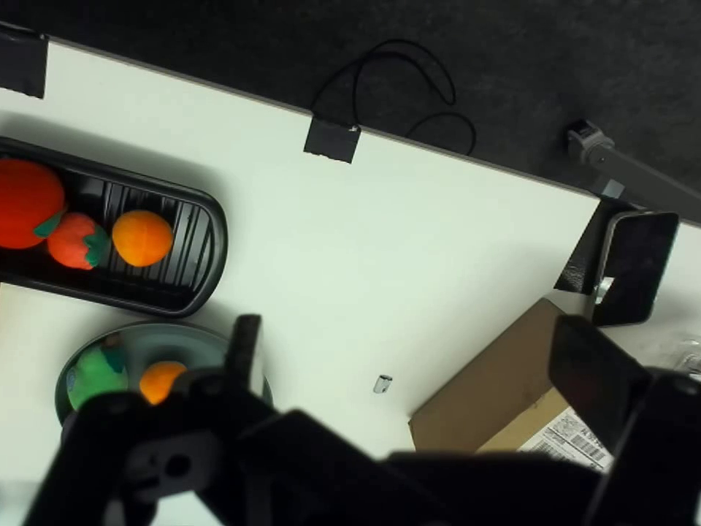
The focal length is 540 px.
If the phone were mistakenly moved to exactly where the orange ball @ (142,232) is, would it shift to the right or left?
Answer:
Left
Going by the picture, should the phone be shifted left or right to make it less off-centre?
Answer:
Left
